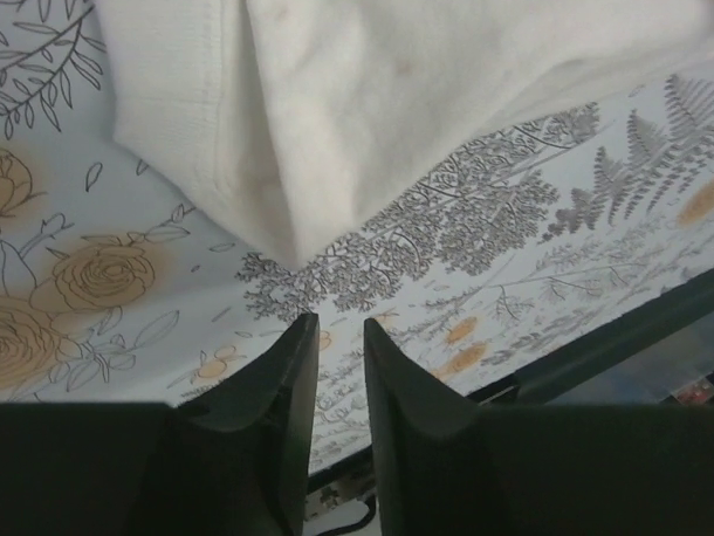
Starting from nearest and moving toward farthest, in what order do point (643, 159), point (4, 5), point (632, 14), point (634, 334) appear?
point (4, 5) < point (632, 14) < point (643, 159) < point (634, 334)

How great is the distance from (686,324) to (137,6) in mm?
568

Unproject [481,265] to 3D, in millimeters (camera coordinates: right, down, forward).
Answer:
(59, -1, 221)

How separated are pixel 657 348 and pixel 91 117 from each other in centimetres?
57.4

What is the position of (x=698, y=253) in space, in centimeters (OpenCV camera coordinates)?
(25.5, -1.1, 34.8)

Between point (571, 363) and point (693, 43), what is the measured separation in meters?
0.319

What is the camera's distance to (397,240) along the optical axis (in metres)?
0.180

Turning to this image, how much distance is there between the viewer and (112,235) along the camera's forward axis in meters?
0.124

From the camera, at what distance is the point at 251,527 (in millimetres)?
61

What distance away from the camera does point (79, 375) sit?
15.4 centimetres

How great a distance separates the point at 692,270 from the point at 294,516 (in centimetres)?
39.9

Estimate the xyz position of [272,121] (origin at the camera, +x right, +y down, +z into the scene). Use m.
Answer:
(-0.019, -0.033, 0.103)

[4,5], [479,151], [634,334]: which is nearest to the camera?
[4,5]

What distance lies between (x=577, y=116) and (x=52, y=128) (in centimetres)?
17.3

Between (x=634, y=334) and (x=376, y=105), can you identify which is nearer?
(x=376, y=105)

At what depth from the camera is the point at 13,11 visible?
8.3cm

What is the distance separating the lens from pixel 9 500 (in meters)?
0.029

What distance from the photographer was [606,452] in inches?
1.27

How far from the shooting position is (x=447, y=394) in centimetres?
8.5

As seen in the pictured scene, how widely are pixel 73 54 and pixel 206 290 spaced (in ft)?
0.267

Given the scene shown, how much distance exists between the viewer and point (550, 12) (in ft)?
0.320

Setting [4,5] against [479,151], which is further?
[479,151]

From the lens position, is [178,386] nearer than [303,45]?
No
